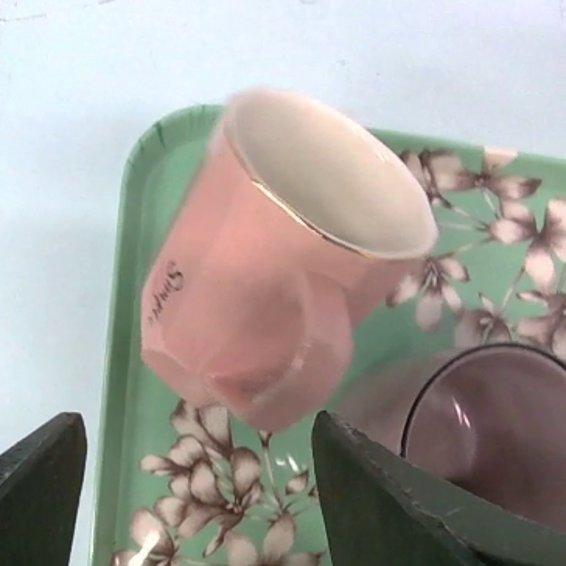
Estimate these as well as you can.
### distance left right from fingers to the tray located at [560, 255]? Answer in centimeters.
19.8 centimetres to the right

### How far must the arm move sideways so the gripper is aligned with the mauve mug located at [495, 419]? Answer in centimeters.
13.7 centimetres to the right

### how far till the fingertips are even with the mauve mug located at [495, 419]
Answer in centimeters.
7.4 centimetres

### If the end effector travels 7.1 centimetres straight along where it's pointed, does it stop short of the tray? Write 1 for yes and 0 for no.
1

